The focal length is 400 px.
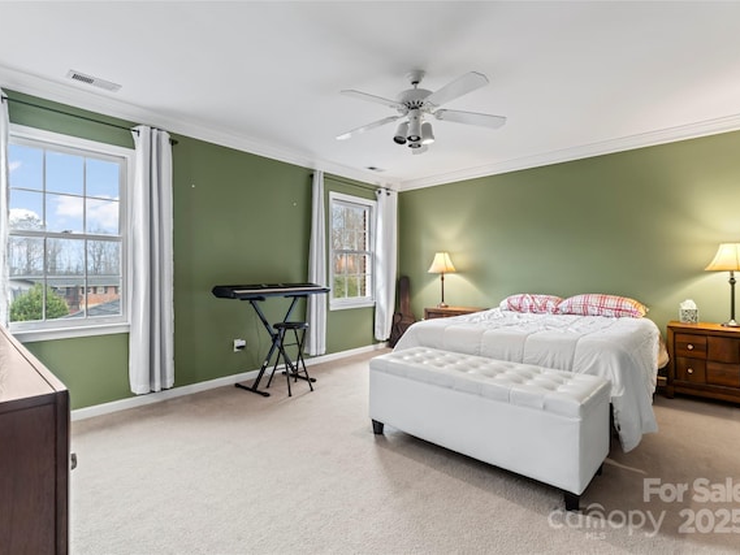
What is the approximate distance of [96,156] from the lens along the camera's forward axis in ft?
10.7

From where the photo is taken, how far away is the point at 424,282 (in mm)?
6027

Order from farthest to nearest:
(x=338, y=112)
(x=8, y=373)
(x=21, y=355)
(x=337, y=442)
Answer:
(x=338, y=112)
(x=337, y=442)
(x=21, y=355)
(x=8, y=373)

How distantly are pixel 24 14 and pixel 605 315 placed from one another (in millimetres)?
4953

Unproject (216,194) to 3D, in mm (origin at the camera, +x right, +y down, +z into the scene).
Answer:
(-1553, -841, 3991)

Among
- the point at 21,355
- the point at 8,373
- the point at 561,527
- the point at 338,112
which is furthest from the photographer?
the point at 338,112

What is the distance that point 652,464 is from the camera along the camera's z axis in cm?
250

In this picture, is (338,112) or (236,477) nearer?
(236,477)

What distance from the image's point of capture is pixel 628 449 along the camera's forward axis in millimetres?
2385

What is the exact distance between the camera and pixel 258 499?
2.09m

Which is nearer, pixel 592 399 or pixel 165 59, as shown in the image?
pixel 592 399

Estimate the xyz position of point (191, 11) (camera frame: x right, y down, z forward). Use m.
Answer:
(-0.96, -1.44, 2.13)

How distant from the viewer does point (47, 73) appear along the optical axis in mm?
2766

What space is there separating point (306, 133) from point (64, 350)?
2849 millimetres

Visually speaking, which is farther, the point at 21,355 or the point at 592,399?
the point at 592,399

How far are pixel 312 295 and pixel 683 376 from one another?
3741 mm

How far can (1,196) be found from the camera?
2671 millimetres

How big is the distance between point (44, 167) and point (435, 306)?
4.67 metres

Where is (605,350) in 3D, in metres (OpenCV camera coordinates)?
(1.47, 0.46, 2.53)

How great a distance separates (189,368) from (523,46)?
12.4 ft

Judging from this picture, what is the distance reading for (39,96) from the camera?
2906 millimetres

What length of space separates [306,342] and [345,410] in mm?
1531

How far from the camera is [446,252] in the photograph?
5693mm
